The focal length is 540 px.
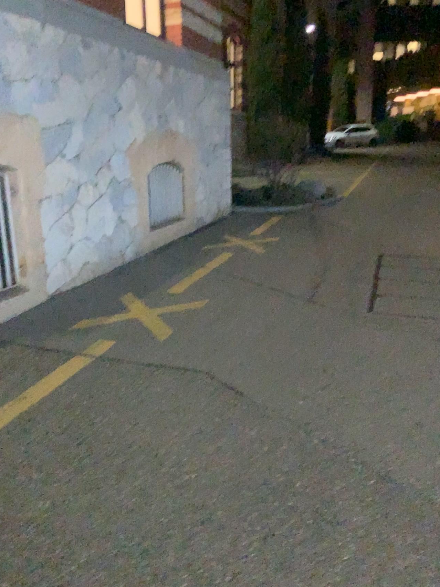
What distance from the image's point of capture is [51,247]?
4861mm

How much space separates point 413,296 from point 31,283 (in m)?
3.31

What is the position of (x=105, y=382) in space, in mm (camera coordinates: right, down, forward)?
(-697, 541, 3334)

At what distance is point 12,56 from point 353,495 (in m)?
3.88

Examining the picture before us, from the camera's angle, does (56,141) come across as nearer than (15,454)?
No

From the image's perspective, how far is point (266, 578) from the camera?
192 cm

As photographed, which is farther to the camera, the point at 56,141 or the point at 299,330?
the point at 56,141

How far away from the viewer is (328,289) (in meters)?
5.00

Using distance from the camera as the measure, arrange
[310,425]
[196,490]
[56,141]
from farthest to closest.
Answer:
[56,141] → [310,425] → [196,490]

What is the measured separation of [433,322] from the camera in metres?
4.24

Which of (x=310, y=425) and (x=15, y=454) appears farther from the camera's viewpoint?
(x=310, y=425)

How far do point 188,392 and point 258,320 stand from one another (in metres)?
1.27

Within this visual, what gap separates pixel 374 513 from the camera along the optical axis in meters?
2.22

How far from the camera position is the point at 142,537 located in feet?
6.82

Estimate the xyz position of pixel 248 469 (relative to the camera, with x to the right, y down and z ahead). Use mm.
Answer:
(127, 802, 2503)

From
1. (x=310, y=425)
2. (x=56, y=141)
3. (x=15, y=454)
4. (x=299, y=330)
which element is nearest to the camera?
(x=15, y=454)

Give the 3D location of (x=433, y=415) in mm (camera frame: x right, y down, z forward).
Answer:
(1129, 644, 2912)

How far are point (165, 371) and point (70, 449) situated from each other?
0.96 meters

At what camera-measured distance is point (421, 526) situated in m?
2.14

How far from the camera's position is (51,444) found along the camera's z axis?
2675 mm

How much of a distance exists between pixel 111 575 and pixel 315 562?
722 mm

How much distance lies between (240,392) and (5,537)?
152cm

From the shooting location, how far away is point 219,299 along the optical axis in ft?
15.6
